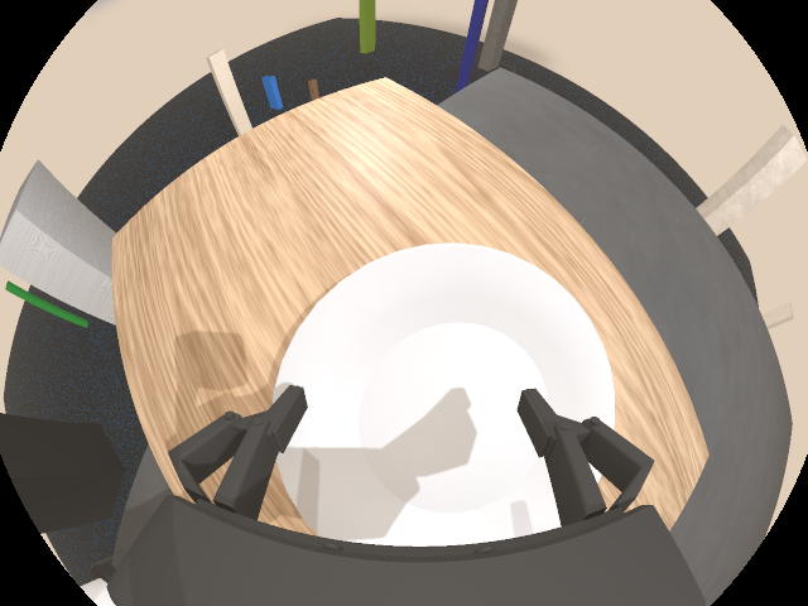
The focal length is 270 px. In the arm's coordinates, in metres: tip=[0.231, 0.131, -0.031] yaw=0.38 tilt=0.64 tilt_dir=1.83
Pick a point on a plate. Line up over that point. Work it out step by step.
Plate: pixel (436, 398)
Spot straight below the gripper: (407, 401)
Offset right in the image ≈ 0.017 m
Offset up in the image ≈ 0.002 m
Image right, in the arm's axes = (cos(yaw), sin(yaw)) = (cos(0.38), sin(0.38)) = (0.929, 0.371)
Image up, in the arm's axes = (-sin(yaw), cos(yaw)) = (-0.371, 0.929)
Move = offset right · image right + offset up · image up = 0.017 · (0.929, 0.371) + 0.002 · (-0.371, 0.929) = (0.015, 0.008) m
Target = tip + move = (0.231, 0.131) + (0.015, 0.008) = (0.246, 0.139) m
Distance to move = √(0.015² + 0.008²) = 0.017 m
Already lined up (within 0.02 m)? 0.017 < 0.02, so yes
